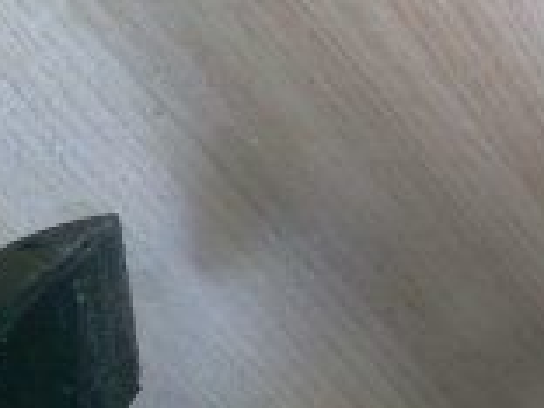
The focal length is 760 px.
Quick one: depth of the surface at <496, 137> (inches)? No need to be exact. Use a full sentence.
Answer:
The estimated depth of the surface at <496, 137> from the camera is 4 inches.
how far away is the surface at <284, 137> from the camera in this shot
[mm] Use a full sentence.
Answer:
Along the camera's viewing axis, the surface at <284, 137> is 111 millimetres out.
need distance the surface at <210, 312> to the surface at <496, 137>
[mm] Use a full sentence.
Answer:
The vector from the surface at <210, 312> to the surface at <496, 137> has a length of 51 millimetres.
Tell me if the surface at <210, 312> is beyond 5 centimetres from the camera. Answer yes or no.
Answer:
Yes
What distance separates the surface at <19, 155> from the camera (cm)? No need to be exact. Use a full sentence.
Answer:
From where the picture was taken, the surface at <19, 155> is about 12 centimetres away.
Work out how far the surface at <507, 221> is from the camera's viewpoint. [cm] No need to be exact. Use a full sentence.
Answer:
The z-distance from the camera to the surface at <507, 221> is 11 centimetres.
